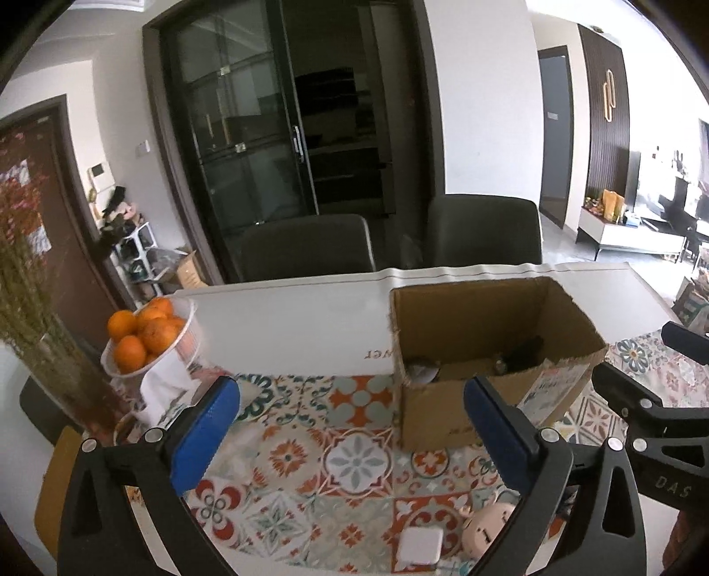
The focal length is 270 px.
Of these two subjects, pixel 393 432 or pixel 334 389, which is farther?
pixel 334 389

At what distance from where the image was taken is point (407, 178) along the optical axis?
1469 millimetres

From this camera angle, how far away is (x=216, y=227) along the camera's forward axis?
1.596 metres

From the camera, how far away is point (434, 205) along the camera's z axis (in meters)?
0.753

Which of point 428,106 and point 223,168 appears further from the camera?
point 223,168

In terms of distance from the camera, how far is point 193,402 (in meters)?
0.324

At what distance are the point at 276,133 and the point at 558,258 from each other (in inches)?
94.62

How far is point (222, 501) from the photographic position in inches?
10.30

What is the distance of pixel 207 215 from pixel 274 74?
0.977m

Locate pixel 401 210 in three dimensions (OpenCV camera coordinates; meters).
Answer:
(0.310, -0.562, 1.598)

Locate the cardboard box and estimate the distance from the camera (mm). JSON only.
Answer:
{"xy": [492, 355], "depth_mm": 384}

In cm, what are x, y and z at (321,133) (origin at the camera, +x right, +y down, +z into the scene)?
(-31.8, -181.5, 252.9)

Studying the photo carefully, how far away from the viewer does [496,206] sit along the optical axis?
0.705 m

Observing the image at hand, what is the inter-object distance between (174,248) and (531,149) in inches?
90.56

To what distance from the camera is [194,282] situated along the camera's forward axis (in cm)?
163.0

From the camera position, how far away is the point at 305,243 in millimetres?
692

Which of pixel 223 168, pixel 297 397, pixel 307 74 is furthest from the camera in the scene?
pixel 307 74

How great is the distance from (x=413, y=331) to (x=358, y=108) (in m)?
2.876
